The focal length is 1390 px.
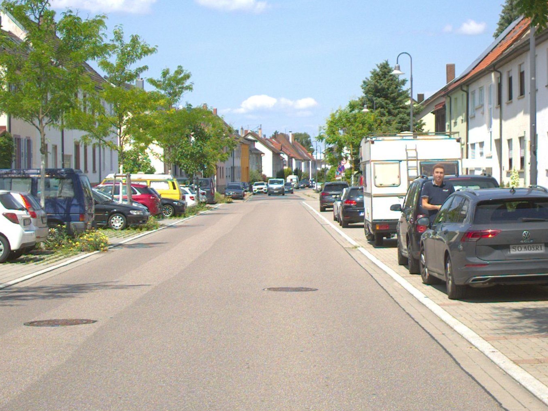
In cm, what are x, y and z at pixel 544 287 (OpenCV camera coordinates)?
(337, 102, 1733)

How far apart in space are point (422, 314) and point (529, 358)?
4.92m

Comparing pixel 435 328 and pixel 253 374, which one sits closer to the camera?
pixel 253 374

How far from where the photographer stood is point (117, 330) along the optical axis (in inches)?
591

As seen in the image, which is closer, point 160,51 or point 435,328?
point 435,328

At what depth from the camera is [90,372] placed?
11604 mm

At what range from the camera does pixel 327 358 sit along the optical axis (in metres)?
12.7

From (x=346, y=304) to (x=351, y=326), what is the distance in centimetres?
313

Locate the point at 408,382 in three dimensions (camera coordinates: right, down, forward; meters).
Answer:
(1.08, 1.42, 11.19)

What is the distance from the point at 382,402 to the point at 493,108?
60928 mm

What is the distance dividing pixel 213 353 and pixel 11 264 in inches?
622

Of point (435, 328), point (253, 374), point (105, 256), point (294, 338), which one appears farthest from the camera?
point (105, 256)

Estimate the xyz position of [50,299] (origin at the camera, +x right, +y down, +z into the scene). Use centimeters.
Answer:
(-317, 131, 1967)

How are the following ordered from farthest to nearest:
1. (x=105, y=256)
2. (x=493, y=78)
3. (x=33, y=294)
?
(x=493, y=78) → (x=105, y=256) → (x=33, y=294)

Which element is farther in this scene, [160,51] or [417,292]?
[160,51]

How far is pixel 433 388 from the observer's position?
35.6ft

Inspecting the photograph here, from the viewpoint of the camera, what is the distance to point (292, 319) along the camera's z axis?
1647 cm

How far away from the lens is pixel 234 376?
11.4 metres

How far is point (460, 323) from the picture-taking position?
16.0 m

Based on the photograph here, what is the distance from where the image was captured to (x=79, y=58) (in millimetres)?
33734

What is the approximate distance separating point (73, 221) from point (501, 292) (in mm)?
19074

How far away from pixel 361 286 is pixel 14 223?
8.78 meters

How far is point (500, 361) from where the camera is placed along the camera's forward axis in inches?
491
